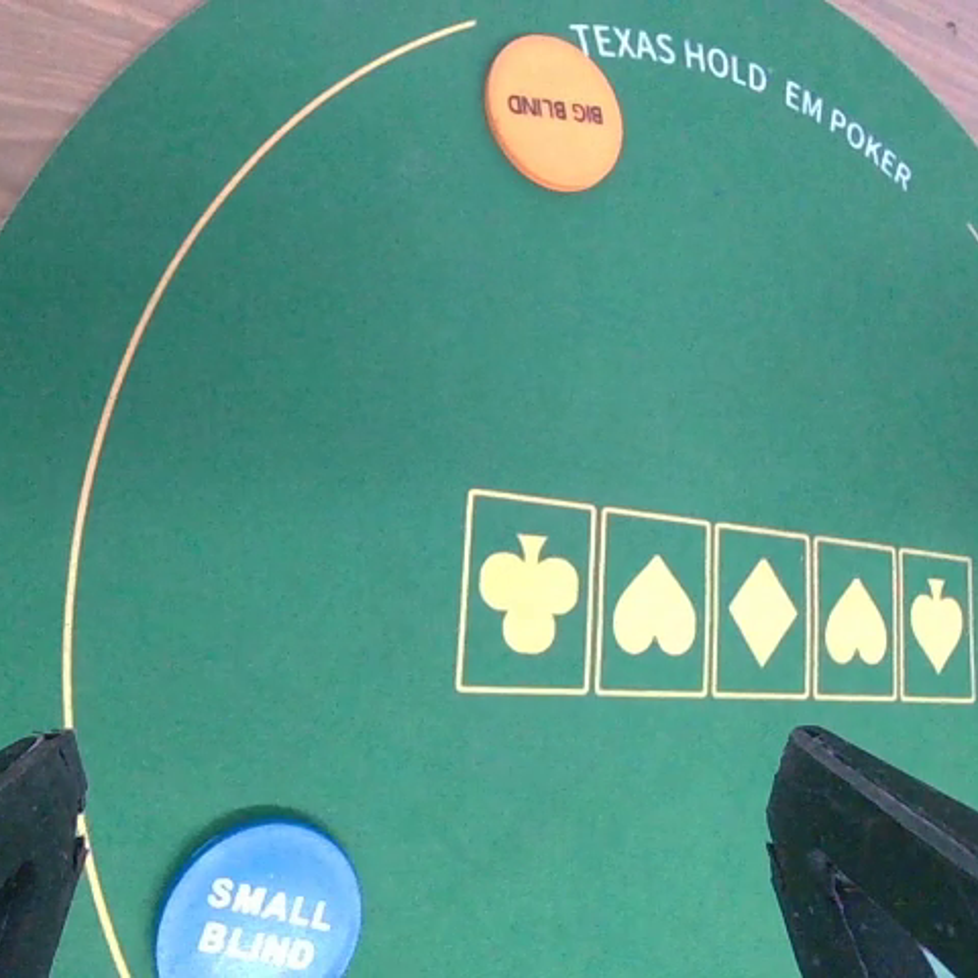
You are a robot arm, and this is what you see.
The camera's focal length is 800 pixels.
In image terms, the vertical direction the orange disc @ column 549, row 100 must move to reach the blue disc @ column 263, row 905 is down.
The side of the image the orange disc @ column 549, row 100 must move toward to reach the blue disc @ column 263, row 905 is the left.
